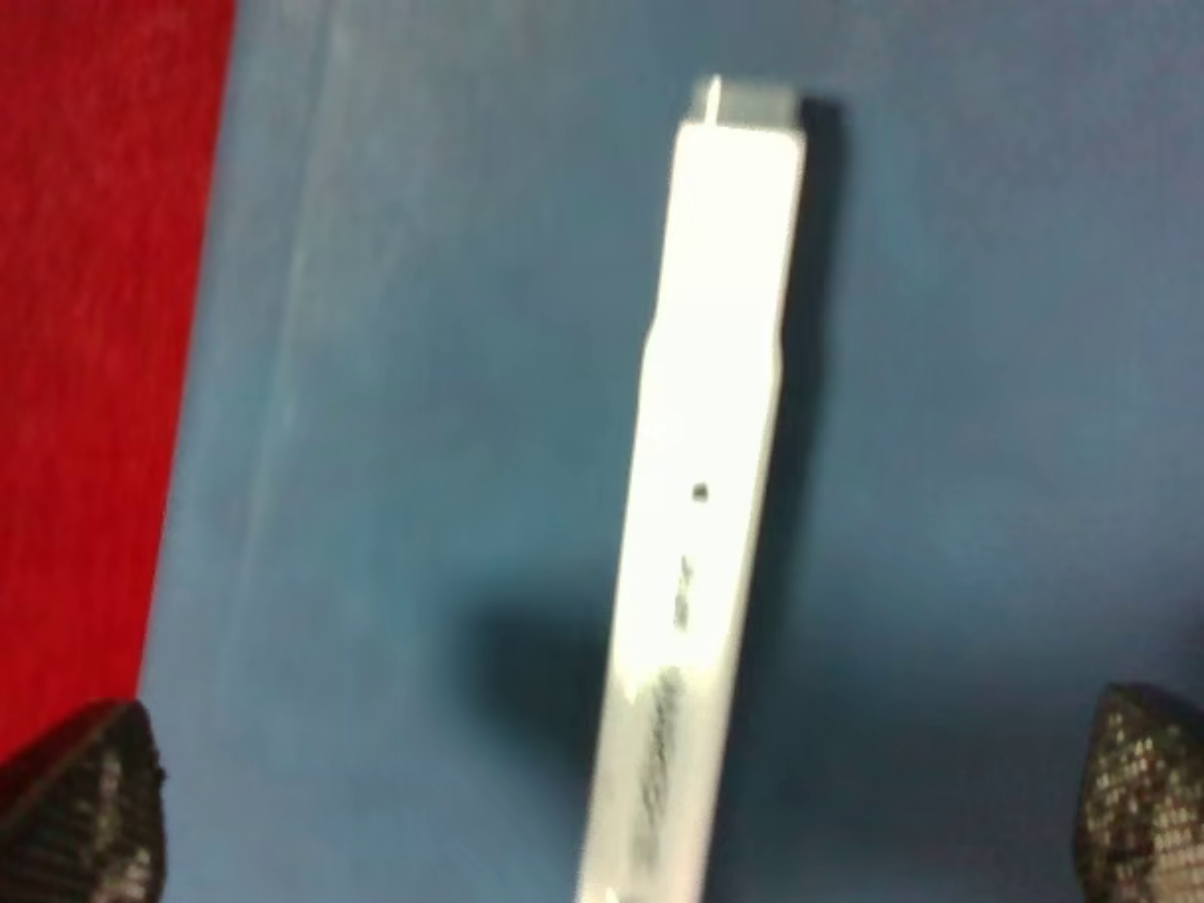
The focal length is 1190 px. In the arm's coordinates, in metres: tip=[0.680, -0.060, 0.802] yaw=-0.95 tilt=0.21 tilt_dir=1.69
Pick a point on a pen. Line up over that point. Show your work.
Pen: pixel (707, 515)
Where the gripper would land: (646, 658)
Gap right in the picture: about 0.006 m
Gap up in the picture: about 0.019 m
Picture right, in the arm's axes = (cos(yaw), sin(yaw)) = (cos(-0.95), sin(-0.95)) = (0.582, -0.813)
Picture up, in the arm's axes = (-sin(yaw), cos(yaw)) = (0.813, 0.582)
Move = gap right * picture right + gap up * picture up = 0.006 * (0.582, -0.813) + 0.019 * (0.813, 0.582) = (0.019, 0.006) m
Target = tip + move = (0.680, -0.060) + (0.019, 0.006) = (0.699, -0.054) m
Distance to move = sqrt(0.019^2 + 0.006^2) = 0.01992 m
Lined up to begin with (within 0.02 m)? 0.01992 < 0.02, so yes
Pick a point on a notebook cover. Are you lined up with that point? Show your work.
Notebook cover: pixel (414, 397)
Where the gripper would land: (646, 658)
Gap right in the picture: about -0.033 m
Gap up in the picture: about 0.029 m
Picture right, in the arm's axes = (cos(yaw), sin(yaw)) = (cos(-0.95), sin(-0.95)) = (0.582, -0.813)
Picture up, in the arm's axes = (-sin(yaw), cos(yaw)) = (0.813, 0.582)
Move = gap right * picture right + gap up * picture up = -0.033 * (0.582, -0.813) + 0.029 * (0.813, 0.582) = (0.004, 0.044) m
Target = tip + move = (0.680, -0.060) + (0.004, 0.044) = (0.684, -0.016) m
Distance to move = sqrt(0.004^2 + 0.044^2) = 0.044 m
Lined up (within 0.02 m)? 0.044 >= 0.02, so no
